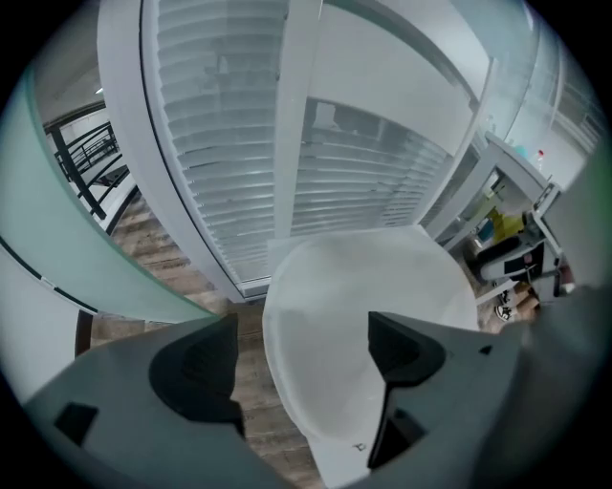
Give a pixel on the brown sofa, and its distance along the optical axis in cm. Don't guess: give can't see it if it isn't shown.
can't see it

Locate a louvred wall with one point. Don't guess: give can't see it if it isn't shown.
(221, 143)

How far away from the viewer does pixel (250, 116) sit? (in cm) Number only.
14.1

